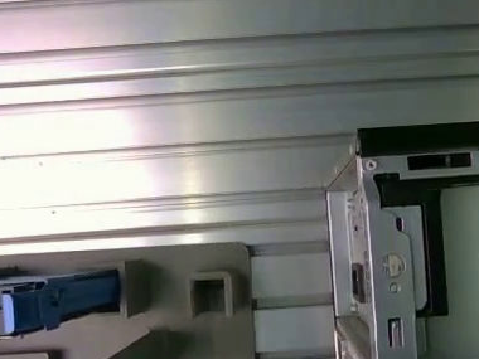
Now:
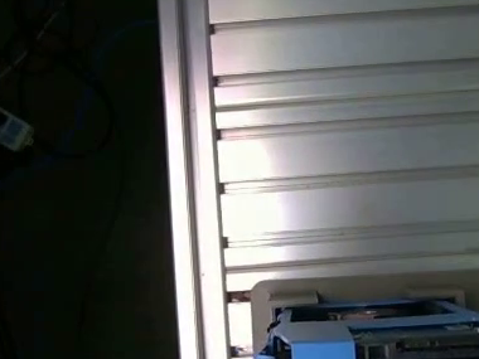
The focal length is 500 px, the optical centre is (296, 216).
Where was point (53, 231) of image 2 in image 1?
out of view
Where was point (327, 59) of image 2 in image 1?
[38, 42]
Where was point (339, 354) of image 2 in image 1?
out of view
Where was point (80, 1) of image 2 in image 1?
out of view
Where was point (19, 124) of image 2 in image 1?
out of view
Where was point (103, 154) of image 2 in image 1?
hidden
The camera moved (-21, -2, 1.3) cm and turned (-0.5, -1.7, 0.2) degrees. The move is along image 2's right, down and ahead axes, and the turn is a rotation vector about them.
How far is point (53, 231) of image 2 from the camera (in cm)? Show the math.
Match in image 1: out of view, so can't triangulate
Depth ≈ 120.0 cm
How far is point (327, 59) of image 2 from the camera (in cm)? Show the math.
Match in image 1: (38, 42)
Lens distortion: small
Corrected for the turn = (38, 42) rotated by (0.5, 1.7, -0.2) degrees = (55, 41)
Shift in x = 55 − 327 = -272 px
Pixels from centre = 55 − 296 = -241 px
Depth = (focal length × move right − pixels from centre × move ahead) ÷ shift = (500 × (-21) − (-241) × 1.3) ÷ (-272) = (-10500 − (-313.3)) ÷ (-272) = -10186.7 ÷ (-272) = 37.5 cm
